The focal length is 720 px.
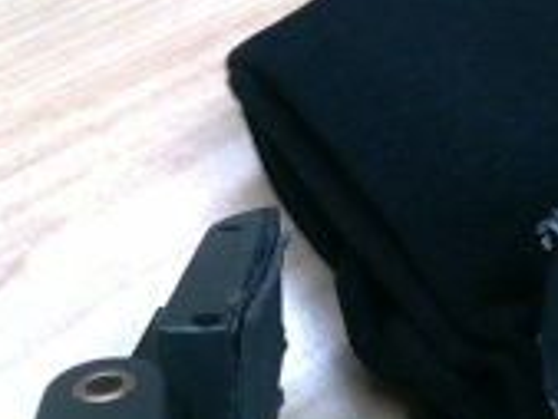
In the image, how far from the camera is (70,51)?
16.4cm

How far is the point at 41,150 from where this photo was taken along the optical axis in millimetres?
148

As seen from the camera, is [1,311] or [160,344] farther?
[1,311]

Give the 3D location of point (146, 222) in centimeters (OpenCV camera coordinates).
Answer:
(-2.4, 0.3, 13.8)

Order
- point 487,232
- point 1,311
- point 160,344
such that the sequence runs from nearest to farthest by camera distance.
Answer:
1. point 160,344
2. point 487,232
3. point 1,311

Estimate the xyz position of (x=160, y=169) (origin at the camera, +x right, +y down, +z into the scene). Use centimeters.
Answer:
(-2.3, -0.8, 14.5)

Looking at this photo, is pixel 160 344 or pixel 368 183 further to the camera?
pixel 368 183

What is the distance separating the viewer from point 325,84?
10.5 cm

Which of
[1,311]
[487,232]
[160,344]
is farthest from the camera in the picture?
[1,311]

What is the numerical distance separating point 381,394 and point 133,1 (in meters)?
0.109

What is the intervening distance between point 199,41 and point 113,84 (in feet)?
0.073

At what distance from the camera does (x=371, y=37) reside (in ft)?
0.362

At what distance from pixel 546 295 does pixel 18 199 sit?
9.9 cm

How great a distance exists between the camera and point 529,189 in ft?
0.310

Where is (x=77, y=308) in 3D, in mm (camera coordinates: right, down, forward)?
(-35, 17, 128)

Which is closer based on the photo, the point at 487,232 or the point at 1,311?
the point at 487,232

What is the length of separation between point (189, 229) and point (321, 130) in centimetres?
4.4

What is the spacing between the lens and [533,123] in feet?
0.322

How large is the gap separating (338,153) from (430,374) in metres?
0.033

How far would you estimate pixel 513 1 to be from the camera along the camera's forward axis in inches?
4.49

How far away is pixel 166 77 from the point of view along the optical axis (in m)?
0.160

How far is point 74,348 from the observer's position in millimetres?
124
